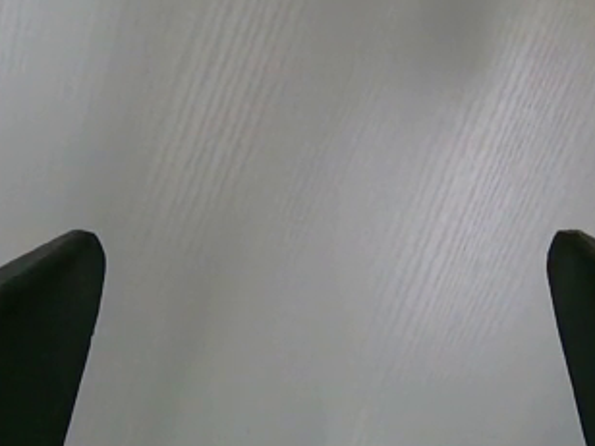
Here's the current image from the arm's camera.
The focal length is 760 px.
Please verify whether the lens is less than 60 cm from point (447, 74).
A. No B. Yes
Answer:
B. Yes
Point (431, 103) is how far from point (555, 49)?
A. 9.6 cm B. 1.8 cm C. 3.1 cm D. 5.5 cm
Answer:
D. 5.5 cm
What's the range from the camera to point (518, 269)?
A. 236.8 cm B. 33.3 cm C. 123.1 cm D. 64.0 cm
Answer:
B. 33.3 cm
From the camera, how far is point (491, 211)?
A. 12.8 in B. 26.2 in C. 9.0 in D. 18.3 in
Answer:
A. 12.8 in
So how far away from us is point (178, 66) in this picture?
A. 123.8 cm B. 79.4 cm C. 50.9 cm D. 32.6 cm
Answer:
D. 32.6 cm
